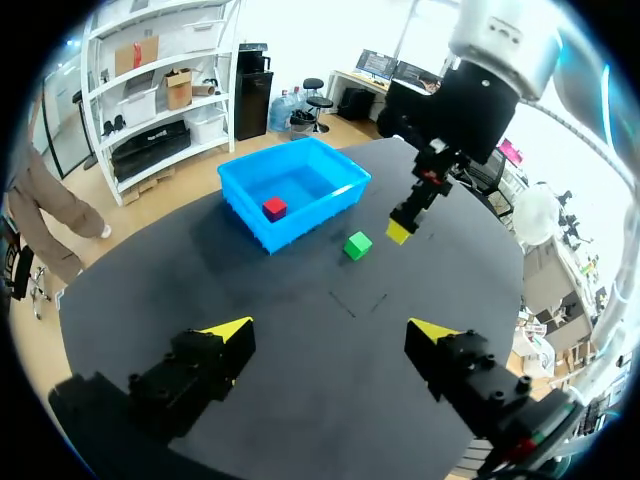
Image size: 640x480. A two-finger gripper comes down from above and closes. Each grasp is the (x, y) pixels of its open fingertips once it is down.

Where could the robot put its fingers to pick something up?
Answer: [[345, 237], [366, 263]]

